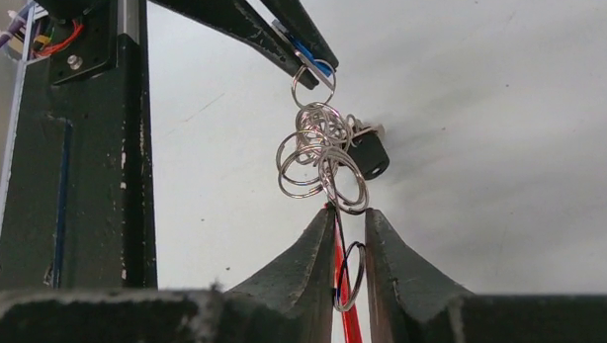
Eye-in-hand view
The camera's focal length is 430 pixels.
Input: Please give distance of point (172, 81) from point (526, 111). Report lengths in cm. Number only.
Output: 30.7
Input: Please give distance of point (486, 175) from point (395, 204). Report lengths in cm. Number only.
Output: 6.5
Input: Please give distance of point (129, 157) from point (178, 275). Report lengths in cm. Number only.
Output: 12.3
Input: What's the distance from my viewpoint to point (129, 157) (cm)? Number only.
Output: 38.9
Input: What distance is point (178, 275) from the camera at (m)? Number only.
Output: 0.328
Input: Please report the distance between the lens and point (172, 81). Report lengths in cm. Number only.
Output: 40.9
